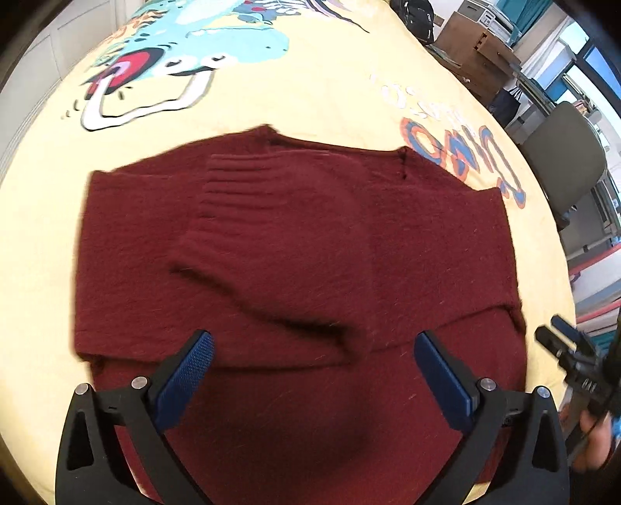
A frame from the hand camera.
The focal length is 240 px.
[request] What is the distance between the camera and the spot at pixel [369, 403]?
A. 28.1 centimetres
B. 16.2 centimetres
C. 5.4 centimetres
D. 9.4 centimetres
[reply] B. 16.2 centimetres
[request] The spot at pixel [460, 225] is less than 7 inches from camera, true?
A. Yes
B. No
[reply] B. No
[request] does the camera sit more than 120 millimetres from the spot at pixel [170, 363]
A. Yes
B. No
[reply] B. No
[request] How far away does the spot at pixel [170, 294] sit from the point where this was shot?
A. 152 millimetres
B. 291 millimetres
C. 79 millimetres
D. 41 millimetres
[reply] A. 152 millimetres
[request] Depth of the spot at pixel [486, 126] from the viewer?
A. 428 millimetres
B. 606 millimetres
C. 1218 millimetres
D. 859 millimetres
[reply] A. 428 millimetres
